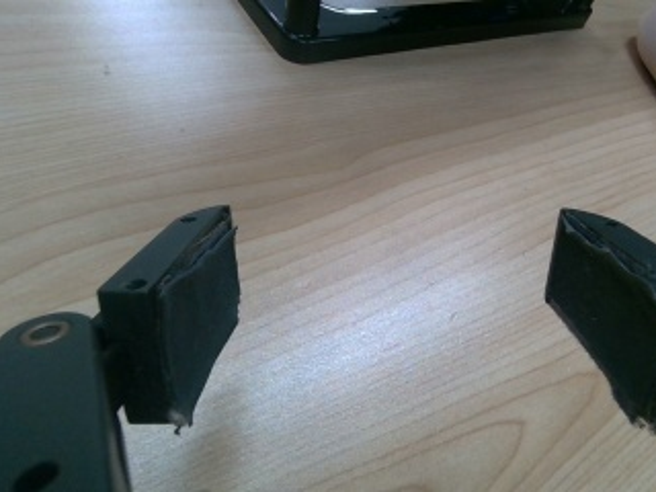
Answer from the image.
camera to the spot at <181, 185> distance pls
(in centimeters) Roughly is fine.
18 centimeters.
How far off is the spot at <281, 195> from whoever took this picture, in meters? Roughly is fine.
0.18 meters.
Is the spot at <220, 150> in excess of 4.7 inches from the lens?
Yes.
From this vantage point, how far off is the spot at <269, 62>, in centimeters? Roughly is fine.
23 centimeters.
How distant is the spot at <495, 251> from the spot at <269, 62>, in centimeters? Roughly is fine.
15 centimeters.
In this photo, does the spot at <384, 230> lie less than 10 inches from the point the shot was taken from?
Yes.
